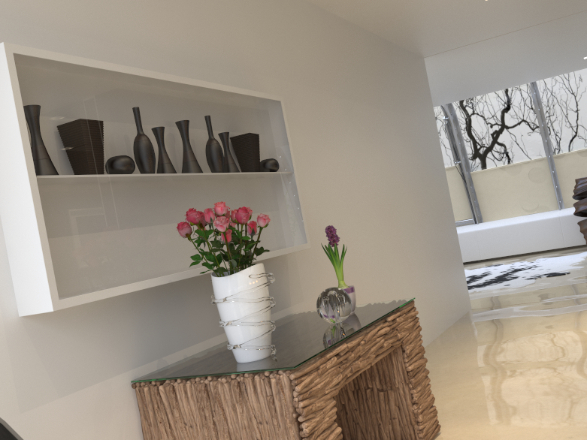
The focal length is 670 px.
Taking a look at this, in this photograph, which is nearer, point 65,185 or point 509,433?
point 65,185

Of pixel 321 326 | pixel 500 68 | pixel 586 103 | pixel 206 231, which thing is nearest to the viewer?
pixel 206 231

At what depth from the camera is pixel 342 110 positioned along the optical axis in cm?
518

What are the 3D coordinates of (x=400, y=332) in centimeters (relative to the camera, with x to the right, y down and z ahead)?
(54, 57, 335)

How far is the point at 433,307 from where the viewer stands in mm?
6284

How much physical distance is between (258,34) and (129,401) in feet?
8.03

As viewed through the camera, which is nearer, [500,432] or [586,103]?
[500,432]

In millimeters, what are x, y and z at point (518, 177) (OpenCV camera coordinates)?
(4234, -798, 12315)

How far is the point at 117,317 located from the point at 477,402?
2322 mm

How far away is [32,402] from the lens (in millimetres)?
2349

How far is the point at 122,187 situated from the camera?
267 centimetres

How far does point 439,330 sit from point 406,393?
3.04m

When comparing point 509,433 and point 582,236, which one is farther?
point 582,236

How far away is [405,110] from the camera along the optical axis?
658 centimetres

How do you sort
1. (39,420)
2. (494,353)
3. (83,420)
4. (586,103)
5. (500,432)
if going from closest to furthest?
(39,420) < (83,420) < (500,432) < (494,353) < (586,103)

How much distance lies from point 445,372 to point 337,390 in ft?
8.06

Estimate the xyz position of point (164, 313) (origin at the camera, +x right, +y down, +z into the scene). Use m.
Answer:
(-0.57, 0.42, 3.01)

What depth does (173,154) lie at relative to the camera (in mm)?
2989

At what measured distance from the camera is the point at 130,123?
278 centimetres

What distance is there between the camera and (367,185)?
5.37m

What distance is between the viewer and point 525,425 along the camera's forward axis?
11.3 ft

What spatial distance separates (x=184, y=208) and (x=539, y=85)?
1013 centimetres

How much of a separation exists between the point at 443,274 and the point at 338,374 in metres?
4.28
